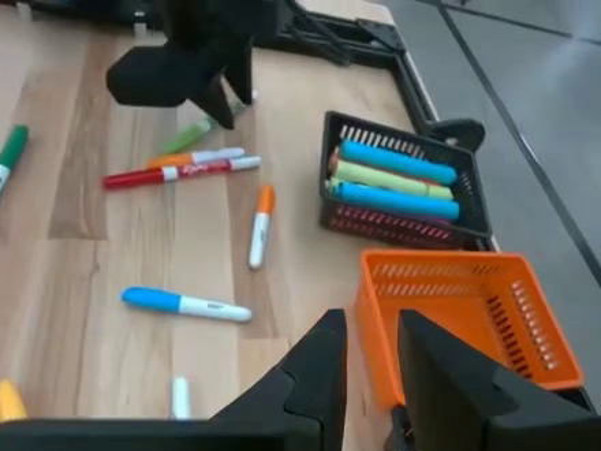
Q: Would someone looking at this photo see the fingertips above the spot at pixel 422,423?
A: yes
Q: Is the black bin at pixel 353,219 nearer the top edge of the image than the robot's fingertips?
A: yes
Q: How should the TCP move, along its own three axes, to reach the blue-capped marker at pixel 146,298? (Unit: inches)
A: 5.3 in left, 3.3 in down, 6.8 in forward
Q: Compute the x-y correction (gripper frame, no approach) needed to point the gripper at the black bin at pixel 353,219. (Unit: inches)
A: 0.4 in right, 2.2 in down
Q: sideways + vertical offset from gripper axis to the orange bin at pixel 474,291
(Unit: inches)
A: 4.6 in right, 4.7 in down
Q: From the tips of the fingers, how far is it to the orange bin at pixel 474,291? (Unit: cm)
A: 30.7 cm
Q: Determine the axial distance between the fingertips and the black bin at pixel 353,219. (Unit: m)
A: 0.270 m
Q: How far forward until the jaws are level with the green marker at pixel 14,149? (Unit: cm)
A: 24.8 cm
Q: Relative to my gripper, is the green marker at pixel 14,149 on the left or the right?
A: left
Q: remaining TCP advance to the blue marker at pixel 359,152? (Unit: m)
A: 0.328 m
